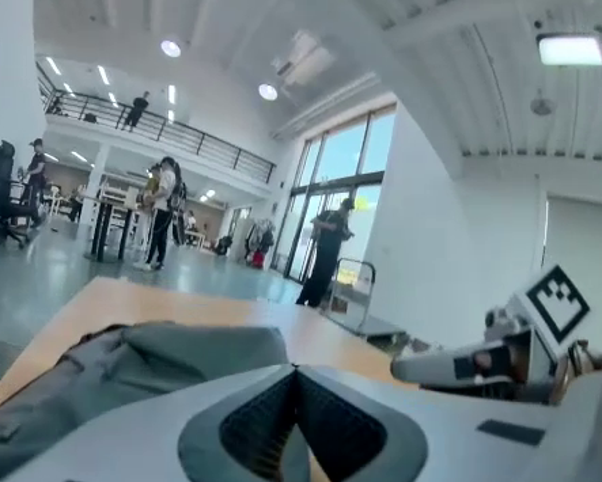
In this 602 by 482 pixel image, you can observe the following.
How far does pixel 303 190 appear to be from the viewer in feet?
18.551

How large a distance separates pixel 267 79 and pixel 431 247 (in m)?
5.963

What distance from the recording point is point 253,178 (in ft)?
21.065

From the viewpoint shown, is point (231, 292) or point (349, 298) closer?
point (349, 298)

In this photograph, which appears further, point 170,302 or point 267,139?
point 267,139

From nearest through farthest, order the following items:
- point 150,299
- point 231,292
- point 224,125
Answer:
point 150,299
point 231,292
point 224,125

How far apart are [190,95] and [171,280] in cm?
562.9

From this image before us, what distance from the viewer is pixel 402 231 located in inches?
116.96

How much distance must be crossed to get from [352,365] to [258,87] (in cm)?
714.4

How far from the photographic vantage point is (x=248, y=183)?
638.0 cm

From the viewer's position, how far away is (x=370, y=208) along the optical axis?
387.5 centimetres

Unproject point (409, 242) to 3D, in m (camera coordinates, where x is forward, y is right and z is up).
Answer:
(2.847, 1.603, 0.002)

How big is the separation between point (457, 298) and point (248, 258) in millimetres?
5378

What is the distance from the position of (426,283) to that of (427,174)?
5.347ft

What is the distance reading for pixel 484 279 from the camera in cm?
195.5

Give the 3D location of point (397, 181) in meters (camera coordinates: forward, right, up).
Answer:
(3.227, 1.598, 1.014)

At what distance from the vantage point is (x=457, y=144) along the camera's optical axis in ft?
7.118

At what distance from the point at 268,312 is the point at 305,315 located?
0.207 metres

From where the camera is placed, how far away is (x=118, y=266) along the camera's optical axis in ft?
6.722

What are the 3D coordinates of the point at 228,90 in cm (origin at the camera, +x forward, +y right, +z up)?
(532.0, -209.6, 459.5)

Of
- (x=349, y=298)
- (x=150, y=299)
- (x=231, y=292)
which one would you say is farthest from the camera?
(x=231, y=292)

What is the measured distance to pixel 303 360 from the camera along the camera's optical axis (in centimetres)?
51.9

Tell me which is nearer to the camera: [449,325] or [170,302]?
[170,302]
